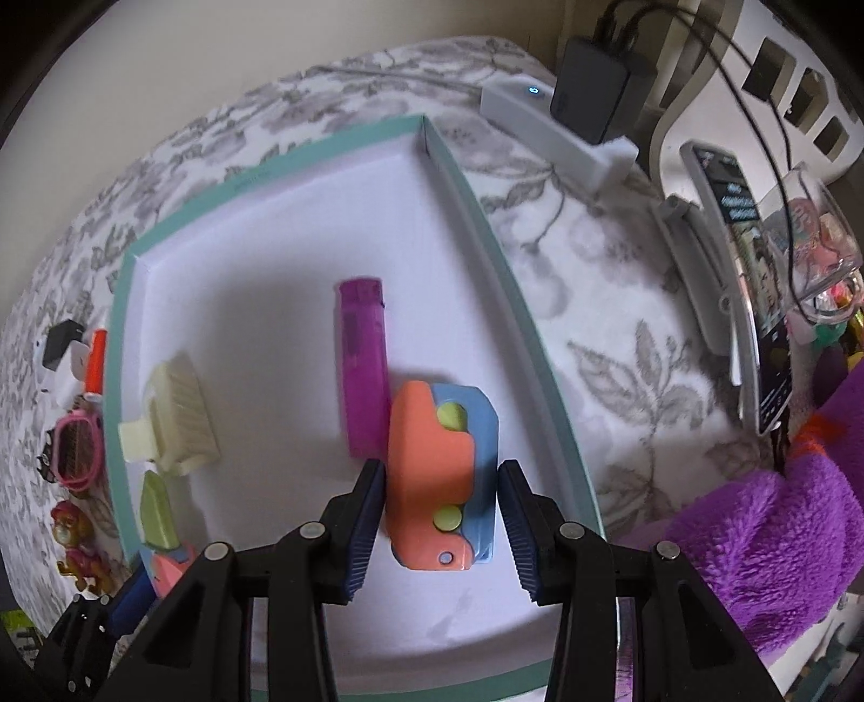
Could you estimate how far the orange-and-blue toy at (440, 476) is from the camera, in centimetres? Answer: 11.2 cm
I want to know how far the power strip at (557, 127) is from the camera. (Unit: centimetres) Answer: 15.2 cm
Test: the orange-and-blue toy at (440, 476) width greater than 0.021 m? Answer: Yes
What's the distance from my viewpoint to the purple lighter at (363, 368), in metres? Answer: 0.137 m
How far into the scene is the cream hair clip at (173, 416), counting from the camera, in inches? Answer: 4.5 in
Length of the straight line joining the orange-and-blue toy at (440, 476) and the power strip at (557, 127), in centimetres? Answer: 20.7 cm
